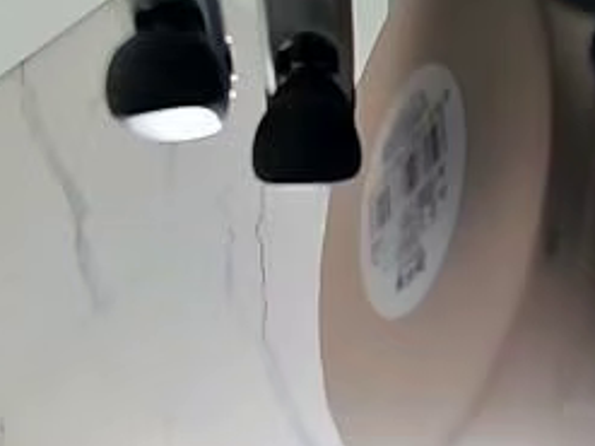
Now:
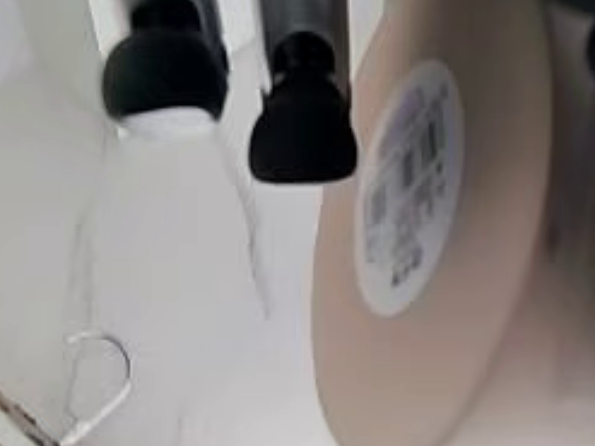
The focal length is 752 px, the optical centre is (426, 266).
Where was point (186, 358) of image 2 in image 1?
[5, 358]
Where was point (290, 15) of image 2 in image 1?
on the gripper
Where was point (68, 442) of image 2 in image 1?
out of view
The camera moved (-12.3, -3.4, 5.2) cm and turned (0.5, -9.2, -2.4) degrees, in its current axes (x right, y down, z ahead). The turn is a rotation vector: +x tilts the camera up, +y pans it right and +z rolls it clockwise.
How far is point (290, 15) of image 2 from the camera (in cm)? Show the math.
Same point in image 1: it moves with the camera, so can't triangulate
Depth by eye: about 12.6 cm
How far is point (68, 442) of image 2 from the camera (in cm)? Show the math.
Same point in image 1: out of view, so can't triangulate
Depth by eye: about 203.2 cm
